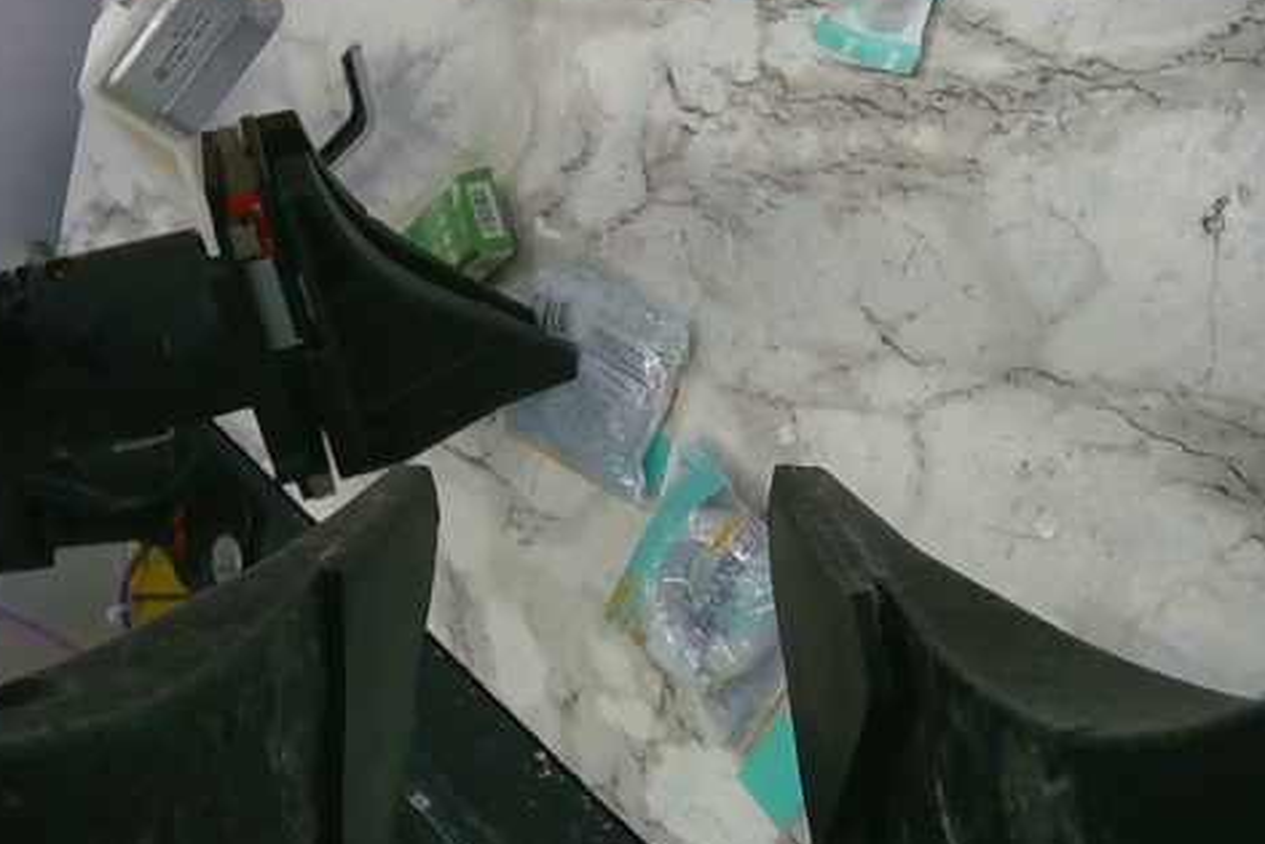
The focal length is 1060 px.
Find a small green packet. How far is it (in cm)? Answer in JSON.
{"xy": [464, 226], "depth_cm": 39.4}
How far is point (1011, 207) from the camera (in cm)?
27.5
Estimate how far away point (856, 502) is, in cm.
12.3
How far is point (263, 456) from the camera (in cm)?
53.8
